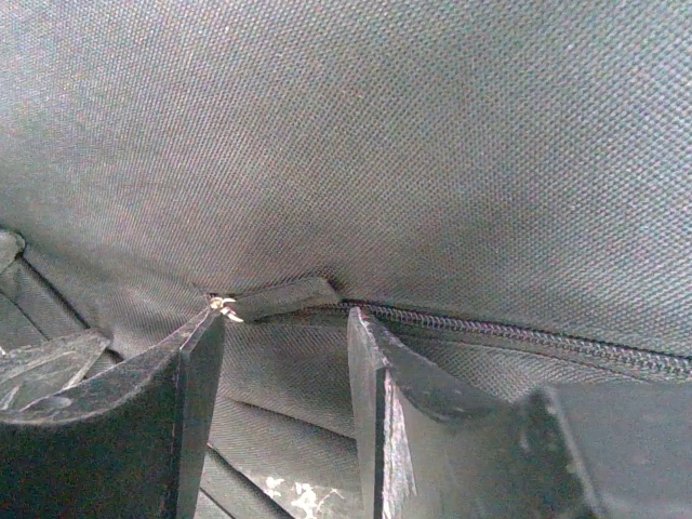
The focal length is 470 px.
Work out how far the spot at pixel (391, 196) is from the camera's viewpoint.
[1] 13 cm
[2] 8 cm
1
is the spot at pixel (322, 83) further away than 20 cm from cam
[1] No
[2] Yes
1
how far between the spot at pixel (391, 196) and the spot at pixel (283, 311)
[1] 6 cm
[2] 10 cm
1
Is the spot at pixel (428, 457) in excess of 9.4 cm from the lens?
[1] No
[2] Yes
1
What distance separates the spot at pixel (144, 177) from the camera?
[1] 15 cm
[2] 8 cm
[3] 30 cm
1
